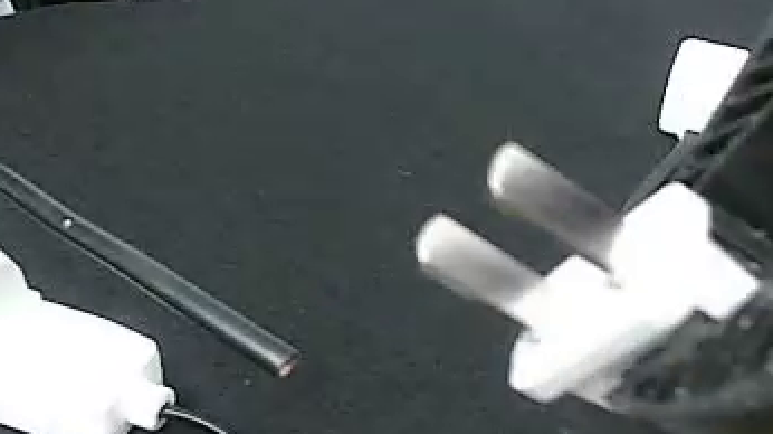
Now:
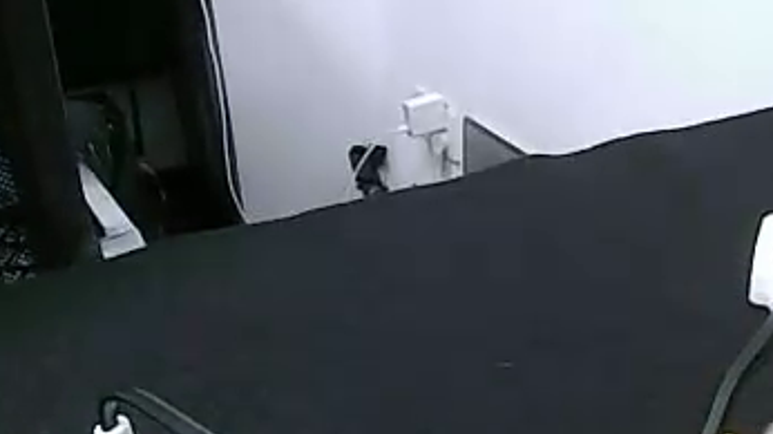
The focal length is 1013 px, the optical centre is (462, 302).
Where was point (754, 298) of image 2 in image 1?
[663, 125]
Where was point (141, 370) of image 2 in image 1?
[4, 146]
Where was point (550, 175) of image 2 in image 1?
out of view
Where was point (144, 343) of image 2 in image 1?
[7, 119]
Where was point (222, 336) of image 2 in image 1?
[96, 119]
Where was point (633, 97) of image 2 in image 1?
out of view
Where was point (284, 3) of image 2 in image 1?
out of view
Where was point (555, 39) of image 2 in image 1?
out of view
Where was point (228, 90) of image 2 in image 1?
out of view
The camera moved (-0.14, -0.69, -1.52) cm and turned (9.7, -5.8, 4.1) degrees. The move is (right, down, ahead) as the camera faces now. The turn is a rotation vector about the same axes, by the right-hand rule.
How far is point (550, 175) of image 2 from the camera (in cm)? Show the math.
Same point in image 1: out of view, so can't triangulate
Depth ≈ 51.5 cm
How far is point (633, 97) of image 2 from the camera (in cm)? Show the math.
Same point in image 1: out of view, so can't triangulate
Depth ≈ 104.3 cm
